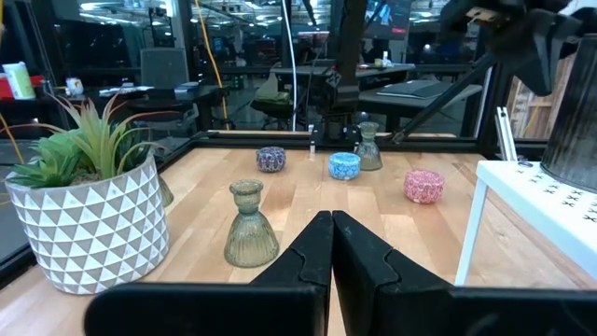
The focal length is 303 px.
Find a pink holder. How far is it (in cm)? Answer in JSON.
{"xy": [424, 187], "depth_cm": 49.2}
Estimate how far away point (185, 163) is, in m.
0.69
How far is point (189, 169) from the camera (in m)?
0.66
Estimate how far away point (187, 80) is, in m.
3.10
